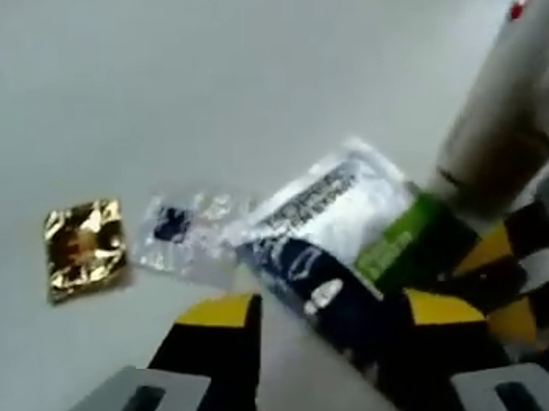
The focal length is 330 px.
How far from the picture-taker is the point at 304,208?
20.2 centimetres

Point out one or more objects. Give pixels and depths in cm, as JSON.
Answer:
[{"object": "white table", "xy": [177, 35], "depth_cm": 30.6}]

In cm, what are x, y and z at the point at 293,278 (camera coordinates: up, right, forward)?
(-4.0, 1.0, 17.9)

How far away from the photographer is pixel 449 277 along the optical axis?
0.175m

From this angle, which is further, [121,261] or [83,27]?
[83,27]

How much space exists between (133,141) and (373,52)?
237 millimetres

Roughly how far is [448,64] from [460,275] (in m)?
0.238

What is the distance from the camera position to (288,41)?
0.977 feet

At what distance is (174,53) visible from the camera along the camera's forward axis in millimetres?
288

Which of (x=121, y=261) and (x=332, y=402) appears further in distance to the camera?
(x=121, y=261)

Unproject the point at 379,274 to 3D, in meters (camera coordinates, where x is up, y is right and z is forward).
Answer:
(-0.040, 0.058, 0.179)

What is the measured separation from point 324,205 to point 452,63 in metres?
0.233

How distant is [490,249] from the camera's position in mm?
146

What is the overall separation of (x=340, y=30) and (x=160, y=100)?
0.662 feet

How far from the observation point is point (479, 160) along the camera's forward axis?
0.505 feet

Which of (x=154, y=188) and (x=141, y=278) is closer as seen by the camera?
(x=141, y=278)

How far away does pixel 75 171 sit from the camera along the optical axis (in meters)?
0.217

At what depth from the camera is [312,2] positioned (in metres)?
0.348
